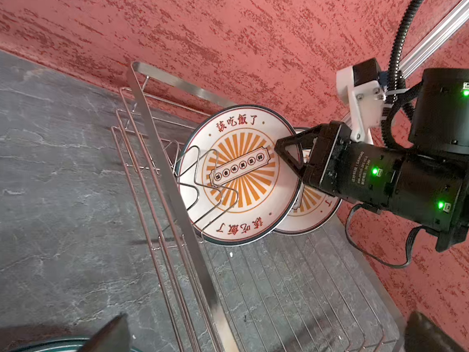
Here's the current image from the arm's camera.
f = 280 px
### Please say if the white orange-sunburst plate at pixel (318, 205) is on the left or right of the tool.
right

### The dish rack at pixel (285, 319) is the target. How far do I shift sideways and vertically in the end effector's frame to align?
3.0cm to the right, 27.2cm down

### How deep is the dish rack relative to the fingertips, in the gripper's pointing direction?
20.8cm

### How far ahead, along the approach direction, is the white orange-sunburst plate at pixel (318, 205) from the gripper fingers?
32.6cm

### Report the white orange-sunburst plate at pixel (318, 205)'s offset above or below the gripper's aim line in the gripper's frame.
16.8cm down

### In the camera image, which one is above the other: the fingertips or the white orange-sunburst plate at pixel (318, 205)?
the white orange-sunburst plate at pixel (318, 205)

